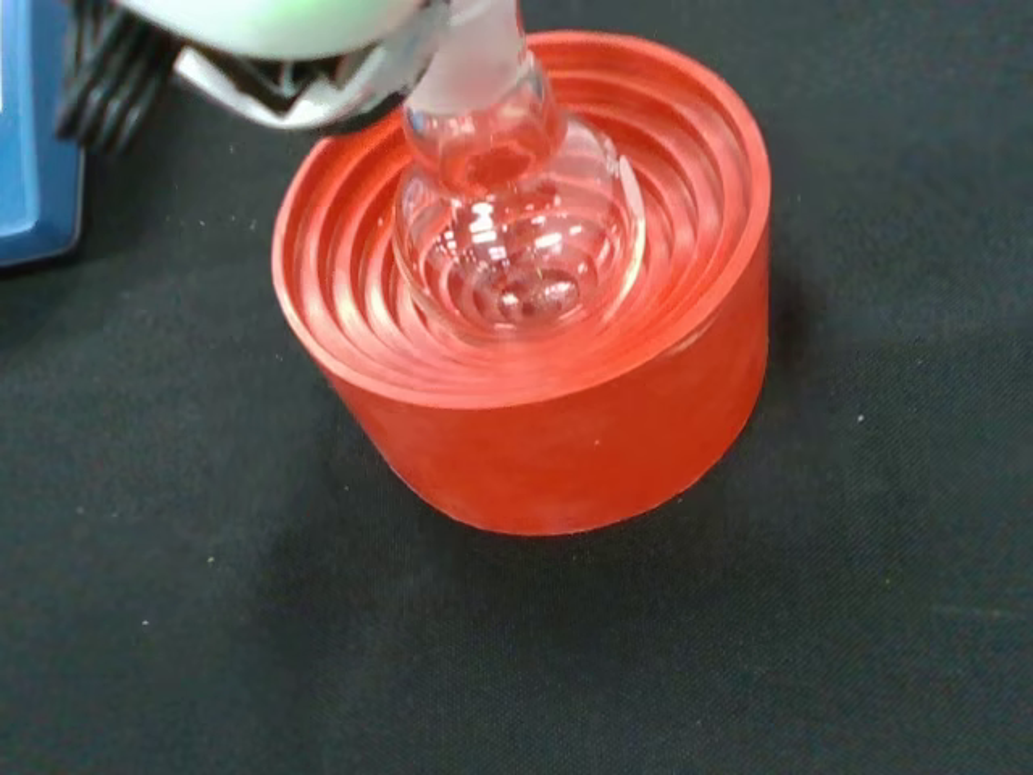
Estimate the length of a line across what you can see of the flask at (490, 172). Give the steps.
True size ≈ 4.3 cm
Opposite edges: (407, 172), (631, 172)
Apparent size = 631 - 407 = 224 px
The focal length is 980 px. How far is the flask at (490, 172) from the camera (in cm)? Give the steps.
Distance from the camera = focal length * true size / apparent size = 980 * 4.3 / 224 = 18.8 cm
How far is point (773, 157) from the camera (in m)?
0.244
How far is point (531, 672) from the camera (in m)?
0.184
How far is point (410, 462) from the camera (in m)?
0.191
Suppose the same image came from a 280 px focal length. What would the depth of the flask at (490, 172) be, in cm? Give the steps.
Distance from the camera = focal length * true size / apparent size = 280 * 4.3 / 224 = 5.4 cm
